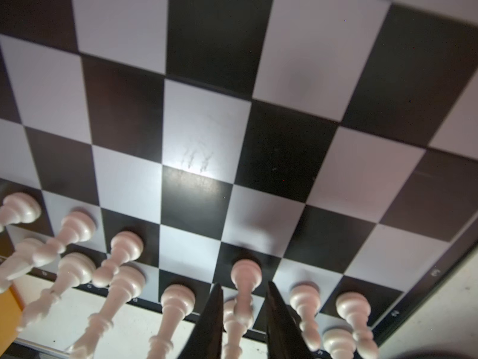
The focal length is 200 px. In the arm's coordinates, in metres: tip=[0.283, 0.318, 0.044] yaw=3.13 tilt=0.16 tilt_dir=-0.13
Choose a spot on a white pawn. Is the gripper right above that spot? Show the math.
White pawn: pixel (127, 246)
Going straight down, the gripper lands at: (238, 293)
Offset right in the picture ~ -0.058 m
Offset up in the picture ~ 0.013 m
Picture right, in the arm's axes = (cos(yaw), sin(yaw)) = (cos(3.13), sin(3.13)) = (-1.000, 0.012)
Picture up, in the arm's axes = (-sin(yaw), cos(yaw)) = (-0.012, -1.000)
Move = offset right * picture right + offset up * picture up = -0.058 * (-1.000, 0.012) + 0.013 * (-0.012, -1.000) = (0.058, -0.014) m
Goal = tip + move = (0.283, 0.318) + (0.058, -0.014) = (0.341, 0.304) m
Length of the move = sqrt(0.058**2 + (-0.014)**2) = 0.060 m
Lined up (within 0.02 m)? 0.060 >= 0.02, so no
